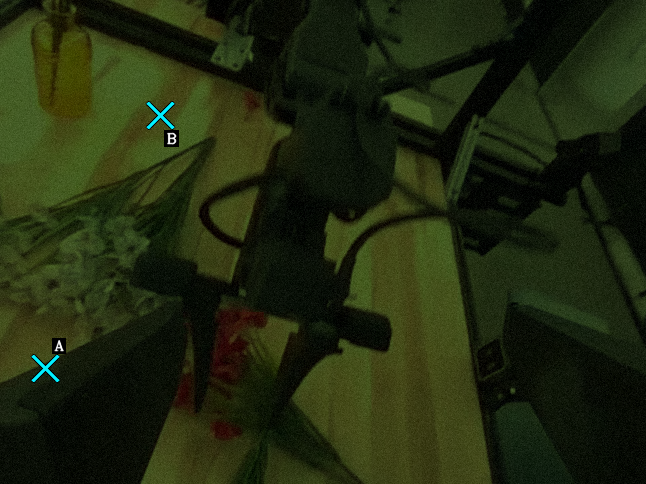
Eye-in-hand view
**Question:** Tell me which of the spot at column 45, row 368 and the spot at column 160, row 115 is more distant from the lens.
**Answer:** spot at column 160, row 115

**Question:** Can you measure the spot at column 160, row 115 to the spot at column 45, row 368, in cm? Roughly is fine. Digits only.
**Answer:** 61

